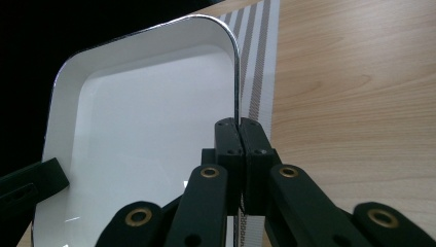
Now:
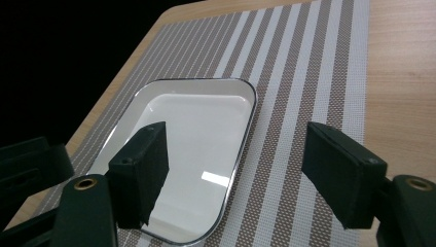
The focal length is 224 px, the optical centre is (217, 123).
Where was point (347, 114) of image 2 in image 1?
[265, 71]
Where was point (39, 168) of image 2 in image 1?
moved
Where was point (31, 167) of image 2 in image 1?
moved
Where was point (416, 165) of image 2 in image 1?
[301, 87]
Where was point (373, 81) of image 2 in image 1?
[281, 48]
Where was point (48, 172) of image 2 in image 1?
moved
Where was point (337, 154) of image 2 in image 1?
on the gripper
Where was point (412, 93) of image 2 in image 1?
[301, 49]
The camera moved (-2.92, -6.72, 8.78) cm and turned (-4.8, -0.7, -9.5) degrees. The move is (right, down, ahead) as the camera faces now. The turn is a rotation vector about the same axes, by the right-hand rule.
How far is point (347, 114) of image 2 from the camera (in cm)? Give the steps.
In image 1: (265, 71)
Lens distortion: small
With the camera's turn undone = (265, 71) rotated by (4.8, 0.7, 9.5) degrees = (279, 60)
Disparity in x = 279 - 347 = -68 px
Pixels from centre = 279 - 217 = 62 px
Depth = (focal length * move right - pixels from centre * move ahead) / disparity = (224 * (-2.92) - 62 * 8.78) / (-68) = (-654.08 - 544.36) / (-68) = -1198.44 / (-68) = 17.6 cm
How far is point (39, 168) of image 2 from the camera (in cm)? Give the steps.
In image 1: it moved, so can't triangulate
Estimated depth ~ 12.7 cm
